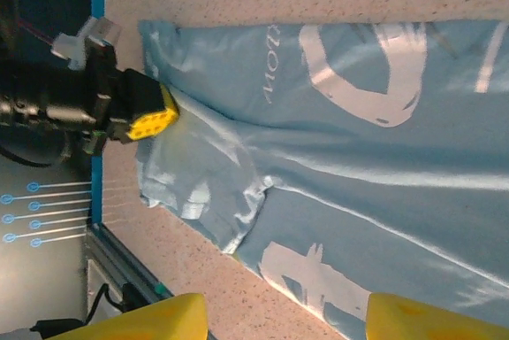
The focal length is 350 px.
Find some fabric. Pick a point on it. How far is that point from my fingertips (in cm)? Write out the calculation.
Where the fingertips would meet: pixel (285, 309), depth ≈ 9.3 cm
Fabric: pixel (376, 158), depth ≈ 22.6 cm
Forward = object depth − fingertip depth = 22.6 − 9.3 = 13.3 cm
Right of the fingertips ≈ 6.1 cm
Down from the fingertips ≈ -4.9 cm
Total distance = √(forward² + right² + down²) = √(13.3² + 6.1² + (-4.9)²) = 15.4 cm
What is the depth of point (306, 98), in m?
0.258
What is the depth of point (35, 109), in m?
0.288
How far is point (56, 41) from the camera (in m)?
0.338
